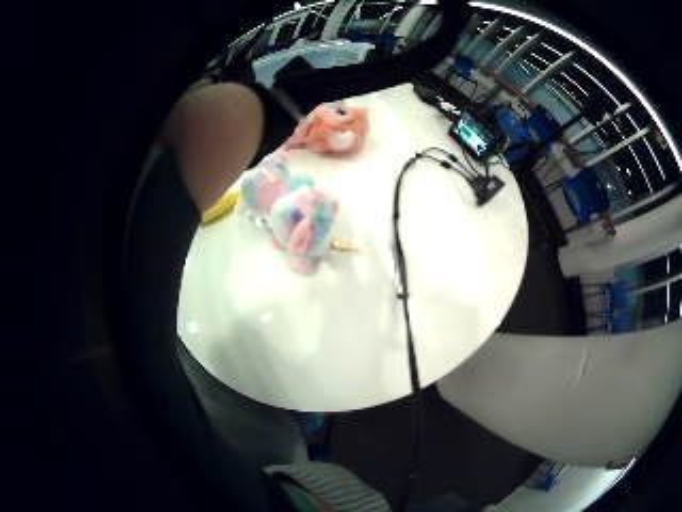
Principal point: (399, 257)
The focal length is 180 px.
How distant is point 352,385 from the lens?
0.544 ft

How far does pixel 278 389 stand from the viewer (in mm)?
134

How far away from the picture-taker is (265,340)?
6.00 inches

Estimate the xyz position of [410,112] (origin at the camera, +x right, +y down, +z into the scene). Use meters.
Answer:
(0.029, -0.410, 0.376)

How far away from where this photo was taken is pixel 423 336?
212mm

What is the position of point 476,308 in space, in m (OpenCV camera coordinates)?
(0.120, 0.079, 0.250)

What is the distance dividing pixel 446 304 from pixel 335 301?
149mm

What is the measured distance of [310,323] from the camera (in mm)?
178

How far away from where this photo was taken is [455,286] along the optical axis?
0.251 metres

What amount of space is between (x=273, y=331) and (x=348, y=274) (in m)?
0.121

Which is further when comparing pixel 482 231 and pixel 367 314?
pixel 482 231

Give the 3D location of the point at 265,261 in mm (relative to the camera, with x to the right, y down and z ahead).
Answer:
(-173, 4, 182)

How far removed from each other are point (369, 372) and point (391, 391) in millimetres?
38

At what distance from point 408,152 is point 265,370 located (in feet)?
1.417

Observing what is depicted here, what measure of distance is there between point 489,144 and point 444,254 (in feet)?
1.031

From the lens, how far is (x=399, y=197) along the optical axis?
10.19 inches

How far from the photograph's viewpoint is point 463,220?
304 mm

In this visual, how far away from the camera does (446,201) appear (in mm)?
306

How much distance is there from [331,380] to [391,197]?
0.271 metres

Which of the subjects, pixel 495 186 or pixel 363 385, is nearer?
pixel 363 385
